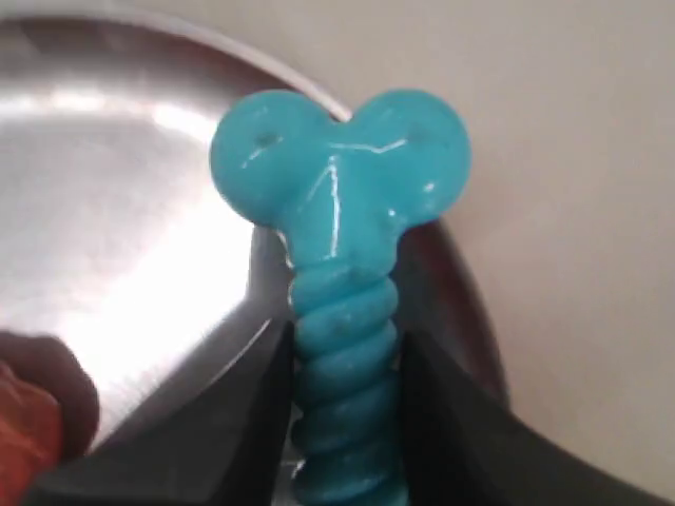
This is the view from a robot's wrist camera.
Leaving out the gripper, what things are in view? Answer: A turquoise twisted bone, a shiny round metallic dish, a reddish-orange object at the edge and a pale surface.
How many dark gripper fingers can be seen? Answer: Two
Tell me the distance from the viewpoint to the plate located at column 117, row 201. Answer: 16.1 centimetres
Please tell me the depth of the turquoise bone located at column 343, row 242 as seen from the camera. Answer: 10.4 centimetres
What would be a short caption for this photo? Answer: Turquoise bone over a shiny dish
